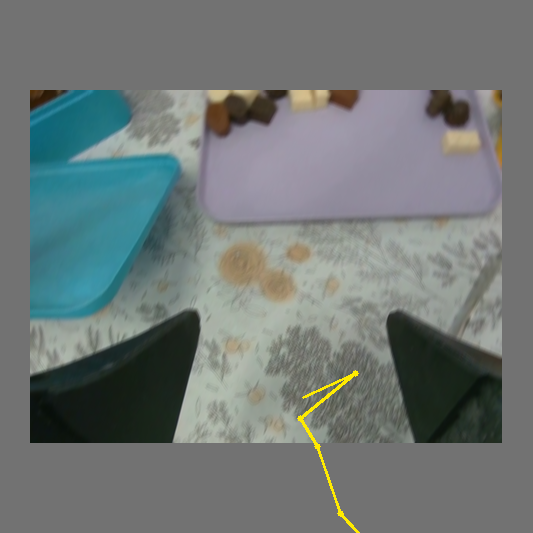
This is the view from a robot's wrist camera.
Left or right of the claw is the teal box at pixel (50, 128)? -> Left.
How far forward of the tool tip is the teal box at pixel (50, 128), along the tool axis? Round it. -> About 9 inches.
